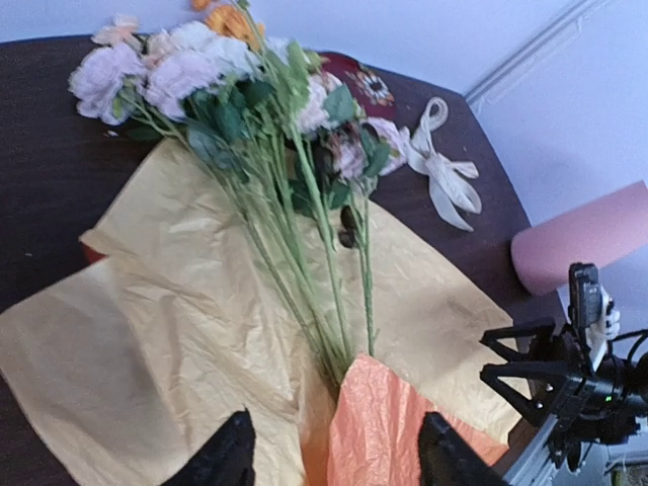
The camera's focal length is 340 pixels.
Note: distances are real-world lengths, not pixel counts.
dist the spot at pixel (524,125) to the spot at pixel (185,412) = 33.3 in.
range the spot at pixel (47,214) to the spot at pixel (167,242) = 4.5 in.
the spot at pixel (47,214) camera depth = 8.6 in.
